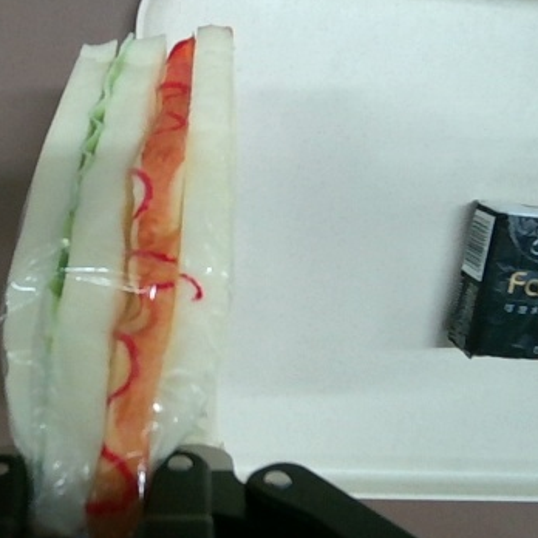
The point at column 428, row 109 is 0 mm above the work surface.
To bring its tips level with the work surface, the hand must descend 134 mm.
